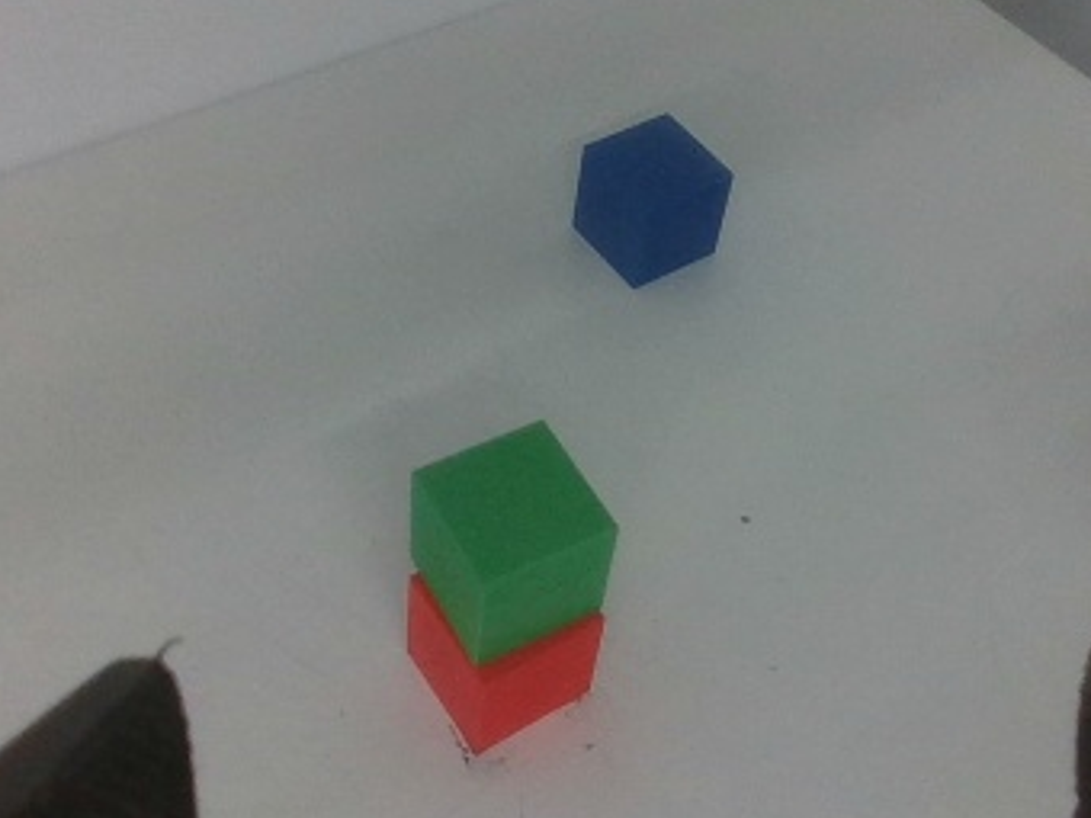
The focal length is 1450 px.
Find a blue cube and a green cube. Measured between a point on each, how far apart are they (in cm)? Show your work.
Blue cube: at (656, 181), depth ≈ 63.8 cm
Green cube: at (511, 527), depth ≈ 45.1 cm
Difference in the image plane ≈ 14.4 cm
Depth difference = 63.8 - 45.1 = 18.7 cm
Distance = √(difference in the image plane² + depth difference²) = √(14.4² + 18.7²) = 23.6 cm
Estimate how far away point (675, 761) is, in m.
0.517
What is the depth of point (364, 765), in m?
0.508
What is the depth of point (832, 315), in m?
0.657
